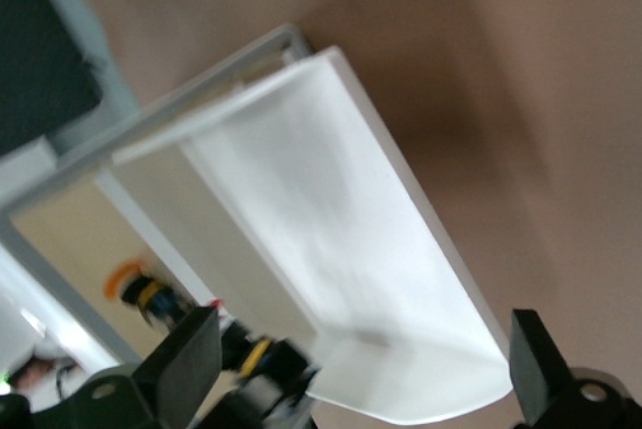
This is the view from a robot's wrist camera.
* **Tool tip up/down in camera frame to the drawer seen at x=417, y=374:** down
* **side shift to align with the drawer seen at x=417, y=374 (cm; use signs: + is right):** +2.7
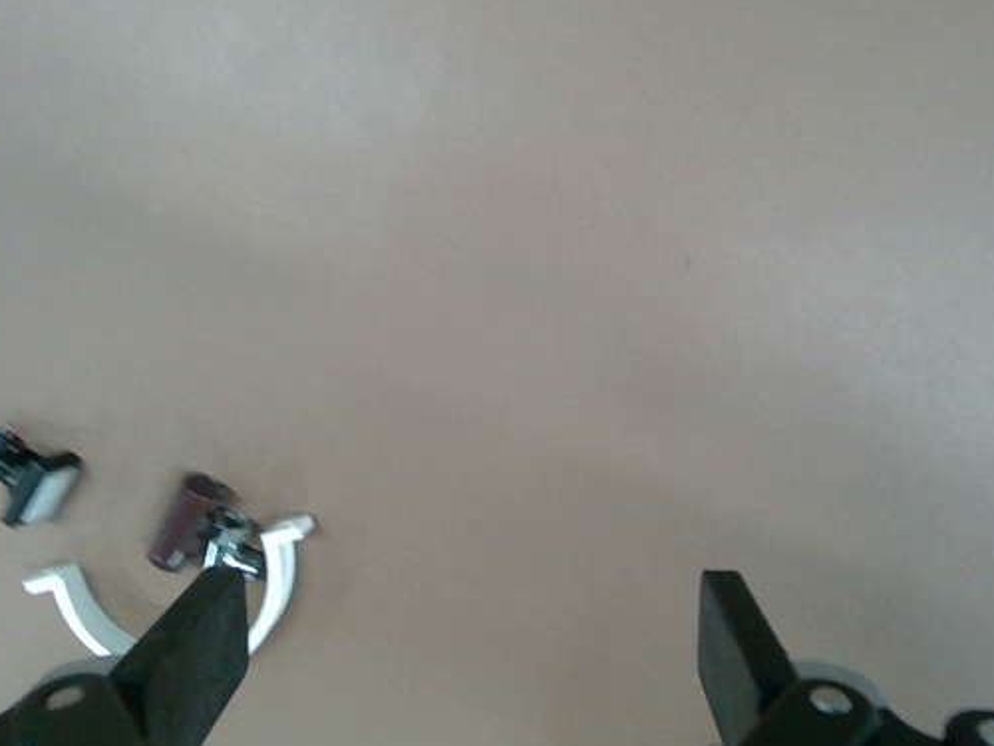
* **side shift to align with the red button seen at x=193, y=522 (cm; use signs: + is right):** -20.8
